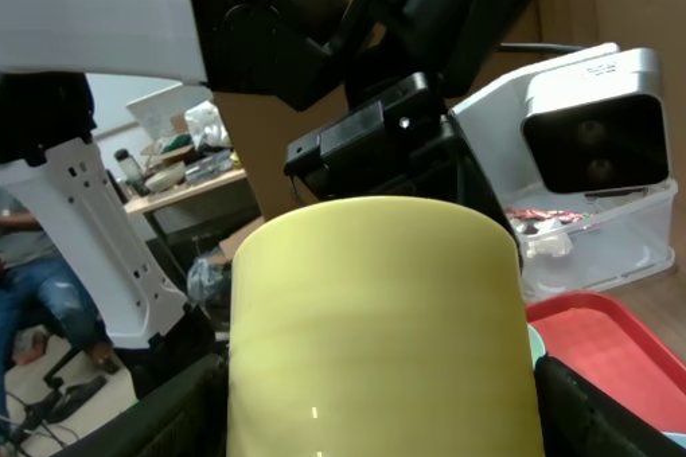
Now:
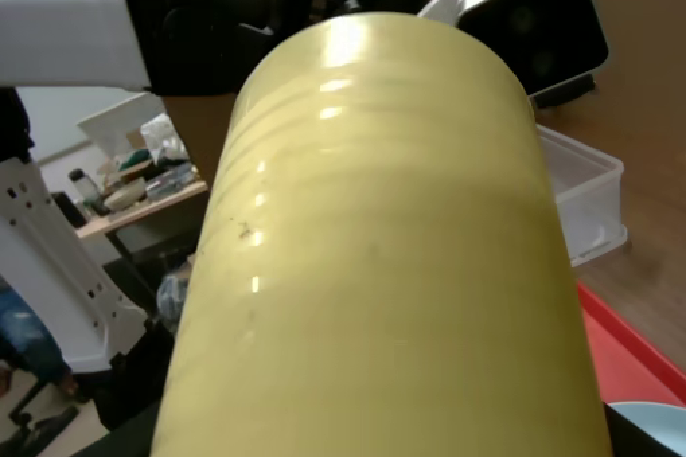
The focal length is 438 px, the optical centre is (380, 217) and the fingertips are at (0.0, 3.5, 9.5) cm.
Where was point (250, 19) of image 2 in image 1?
[312, 29]
